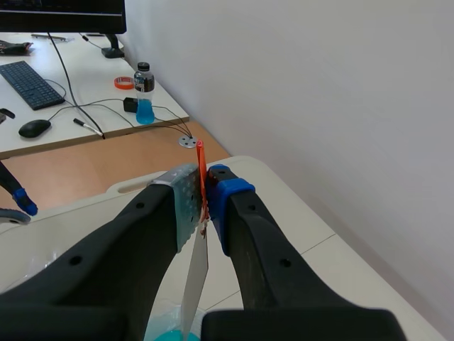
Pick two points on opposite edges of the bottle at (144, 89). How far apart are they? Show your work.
True size ≈ 22.1 cm
Edges: (144, 62), (144, 123)
Size in pixels = 123 − 62 = 61 px
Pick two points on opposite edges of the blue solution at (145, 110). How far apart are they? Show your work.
True size ≈ 9.1 cm
Edges: (145, 99), (145, 123)
Size in pixels = 123 − 99 = 24 px
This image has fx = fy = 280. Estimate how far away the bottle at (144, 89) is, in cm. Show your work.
Distance = focal length × true size ÷ size in pixels = 280 × 22.1 ÷ 61 = 101.4 cm
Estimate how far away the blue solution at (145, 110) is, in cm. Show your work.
Distance = focal length × true size ÷ size in pixels = 280 × 9.1 ÷ 24 = 106.2 cm
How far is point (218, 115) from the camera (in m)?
1.00
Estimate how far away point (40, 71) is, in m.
1.19
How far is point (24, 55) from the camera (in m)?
1.28
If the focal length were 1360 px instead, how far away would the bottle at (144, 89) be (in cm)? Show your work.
Distance = focal length × true size ÷ size in pixels = 1360 × 22.1 ÷ 61 = 492.7 cm
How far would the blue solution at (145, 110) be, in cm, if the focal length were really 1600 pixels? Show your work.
Distance = focal length × true size ÷ size in pixels = 1600 × 9.1 ÷ 24 = 606.7 cm
